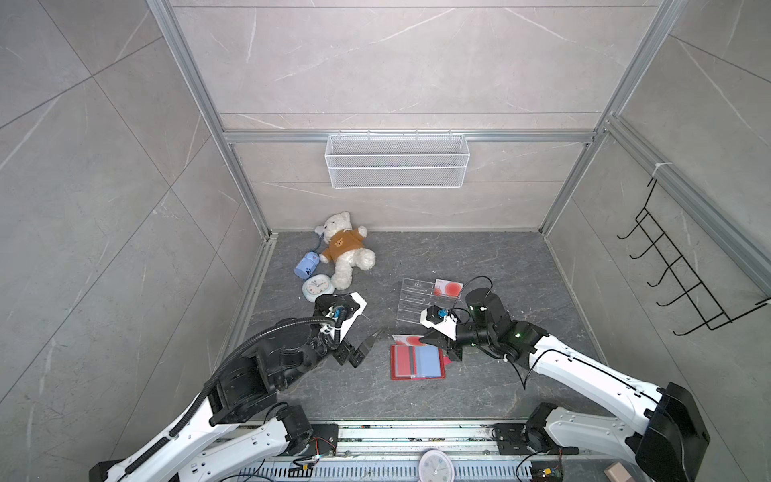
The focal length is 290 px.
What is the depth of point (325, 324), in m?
0.527
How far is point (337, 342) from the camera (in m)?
0.474
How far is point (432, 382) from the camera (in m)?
0.847
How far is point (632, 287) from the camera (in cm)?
84.6
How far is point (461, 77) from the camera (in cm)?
81.0
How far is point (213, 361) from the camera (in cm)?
91.9
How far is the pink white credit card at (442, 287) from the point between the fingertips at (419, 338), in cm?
24.2
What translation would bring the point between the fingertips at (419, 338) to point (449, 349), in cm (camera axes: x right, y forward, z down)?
5.8, -9.6, -0.3
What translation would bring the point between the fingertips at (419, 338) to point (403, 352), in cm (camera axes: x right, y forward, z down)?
-3.4, 15.8, 8.6
